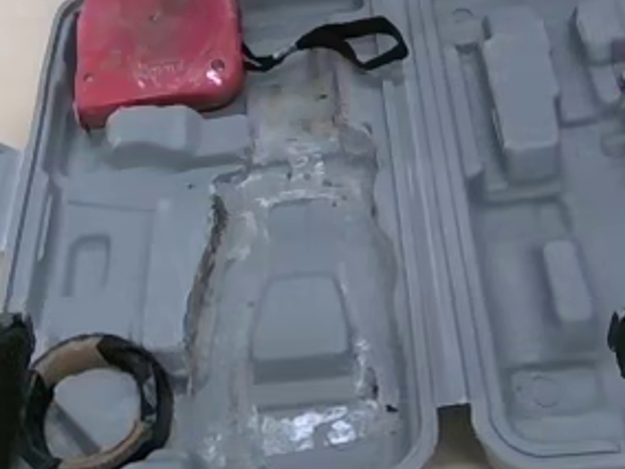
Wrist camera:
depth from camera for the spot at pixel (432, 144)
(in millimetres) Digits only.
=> 259
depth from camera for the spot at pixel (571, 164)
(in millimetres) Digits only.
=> 257
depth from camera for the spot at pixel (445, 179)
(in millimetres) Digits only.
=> 250
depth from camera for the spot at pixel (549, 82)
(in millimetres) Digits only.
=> 263
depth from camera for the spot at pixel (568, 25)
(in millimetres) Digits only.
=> 290
